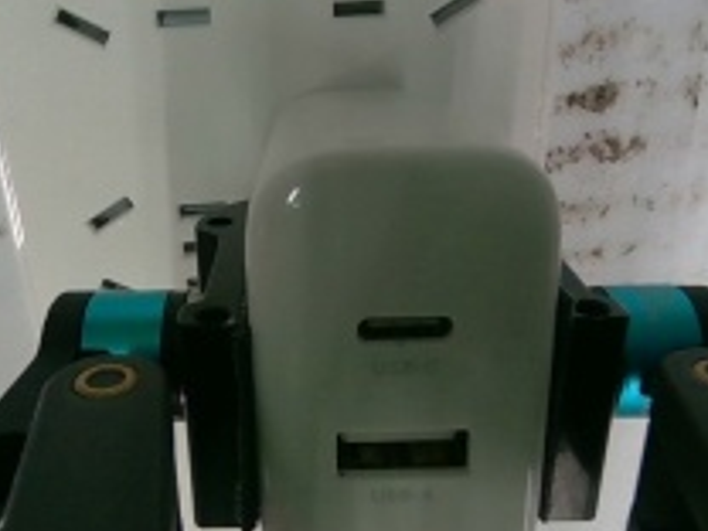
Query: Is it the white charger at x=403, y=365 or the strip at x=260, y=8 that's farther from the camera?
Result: The strip.
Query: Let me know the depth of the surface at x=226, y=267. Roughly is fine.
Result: 4 in.
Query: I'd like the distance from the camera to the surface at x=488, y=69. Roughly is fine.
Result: 4 in.
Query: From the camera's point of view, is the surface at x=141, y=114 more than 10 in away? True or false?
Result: False.
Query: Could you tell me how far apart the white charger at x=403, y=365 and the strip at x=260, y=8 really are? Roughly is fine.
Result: 2 in.
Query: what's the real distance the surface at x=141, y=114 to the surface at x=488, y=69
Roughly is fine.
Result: 2 in.
